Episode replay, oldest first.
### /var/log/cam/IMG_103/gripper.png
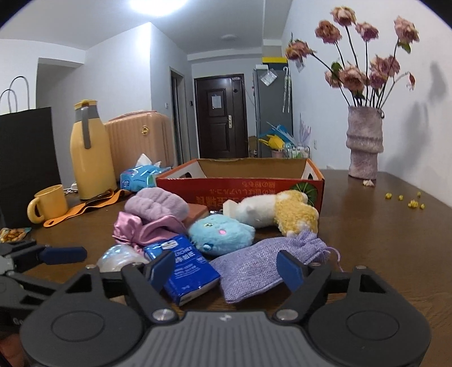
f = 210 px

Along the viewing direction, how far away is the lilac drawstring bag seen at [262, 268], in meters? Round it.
About 0.2 m.
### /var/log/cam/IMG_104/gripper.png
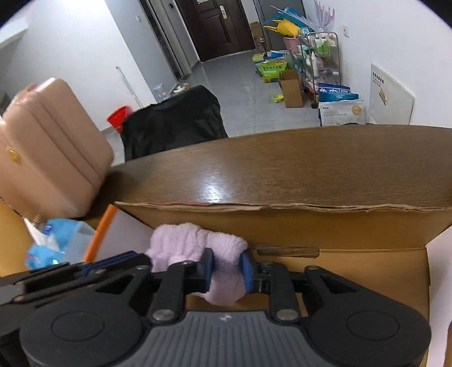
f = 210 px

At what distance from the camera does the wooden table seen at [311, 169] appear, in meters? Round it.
I'd say 0.2 m.
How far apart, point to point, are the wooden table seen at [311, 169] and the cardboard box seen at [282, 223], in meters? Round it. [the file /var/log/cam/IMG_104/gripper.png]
They're about 0.1 m apart.
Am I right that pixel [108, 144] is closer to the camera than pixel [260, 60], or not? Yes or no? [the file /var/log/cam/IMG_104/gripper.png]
Yes
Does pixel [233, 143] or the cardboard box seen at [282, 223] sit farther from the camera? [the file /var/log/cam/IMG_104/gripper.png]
Pixel [233, 143] is deeper.
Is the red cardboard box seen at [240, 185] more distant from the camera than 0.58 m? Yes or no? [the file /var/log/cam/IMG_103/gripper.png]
No
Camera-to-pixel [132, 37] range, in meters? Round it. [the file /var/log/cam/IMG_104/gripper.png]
It's about 1.7 m away.
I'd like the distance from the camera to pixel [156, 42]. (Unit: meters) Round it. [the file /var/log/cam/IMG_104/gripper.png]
Looks like 2.2 m.
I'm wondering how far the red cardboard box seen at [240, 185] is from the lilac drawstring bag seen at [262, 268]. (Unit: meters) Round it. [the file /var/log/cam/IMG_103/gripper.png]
I'd say 0.2 m.
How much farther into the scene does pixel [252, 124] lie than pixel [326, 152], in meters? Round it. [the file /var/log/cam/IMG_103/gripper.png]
Roughly 3.0 m farther from the camera.
